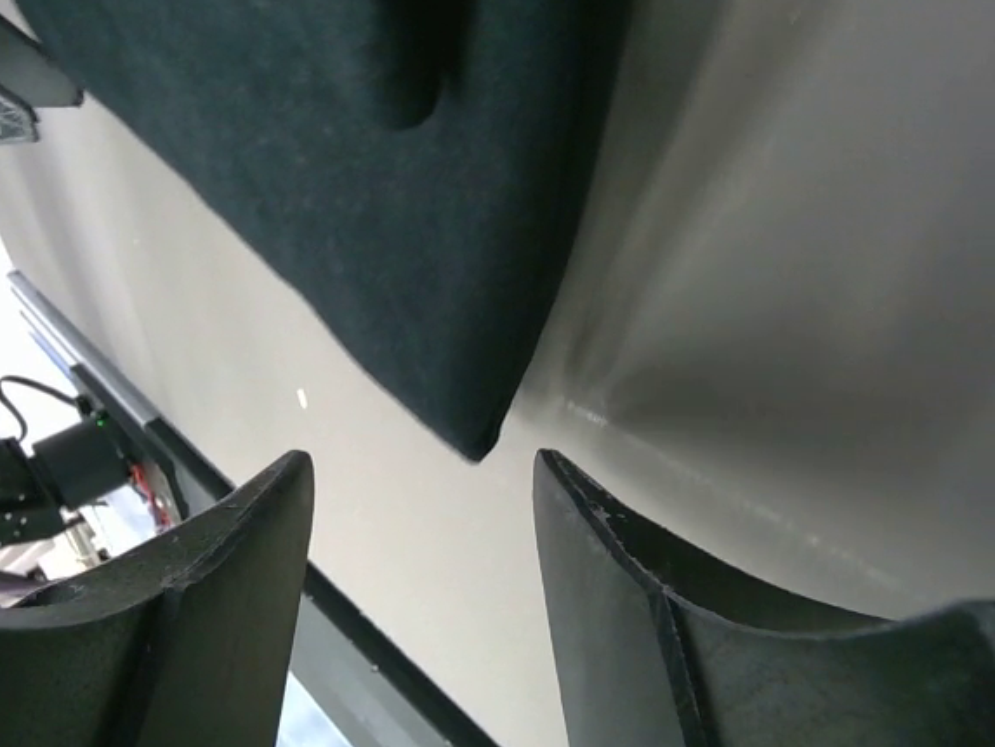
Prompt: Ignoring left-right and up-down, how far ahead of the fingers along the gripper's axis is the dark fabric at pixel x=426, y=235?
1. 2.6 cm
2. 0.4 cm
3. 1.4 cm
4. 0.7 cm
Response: 1

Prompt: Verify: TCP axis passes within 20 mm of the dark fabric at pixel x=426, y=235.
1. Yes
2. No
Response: 2

